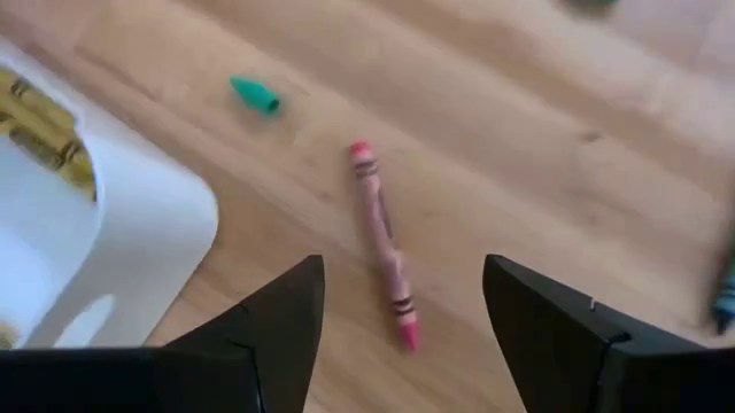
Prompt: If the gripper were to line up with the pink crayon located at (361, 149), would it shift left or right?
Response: Left.

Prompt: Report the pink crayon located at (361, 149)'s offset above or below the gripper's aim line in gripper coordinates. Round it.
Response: Up: 2 centimeters.

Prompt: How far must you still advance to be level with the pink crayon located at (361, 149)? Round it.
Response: 7 centimeters.

